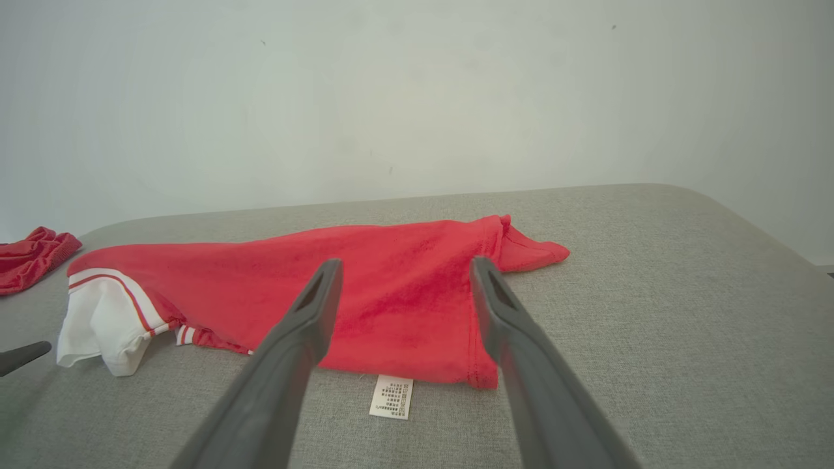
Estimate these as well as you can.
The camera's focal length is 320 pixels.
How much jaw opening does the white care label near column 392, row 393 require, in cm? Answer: Probably around 2.5 centimeters.
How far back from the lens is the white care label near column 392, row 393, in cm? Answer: 21.6 centimeters or so.
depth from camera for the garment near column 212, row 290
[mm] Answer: 274 millimeters or so.
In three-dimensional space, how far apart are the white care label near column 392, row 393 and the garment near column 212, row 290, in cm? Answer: About 18.4 centimeters, straight-line.
